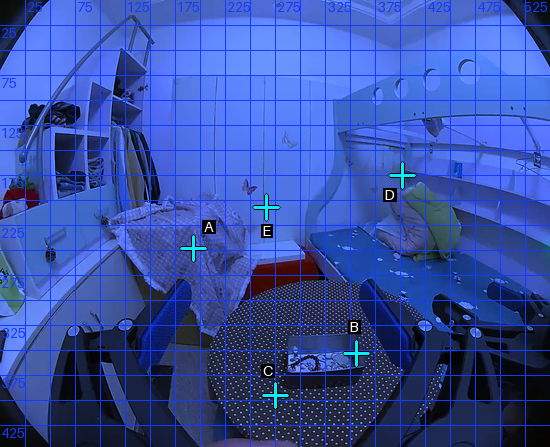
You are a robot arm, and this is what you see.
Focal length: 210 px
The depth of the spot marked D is 1.9 meters.
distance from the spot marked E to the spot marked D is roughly 1.5 meters
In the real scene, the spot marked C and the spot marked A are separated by 0.8 meters, point to point.
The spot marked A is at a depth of 0.9 meters.
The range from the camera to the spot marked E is 1.8 meters.
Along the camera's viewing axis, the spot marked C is 0.3 meters out.
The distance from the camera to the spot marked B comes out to 0.4 meters.
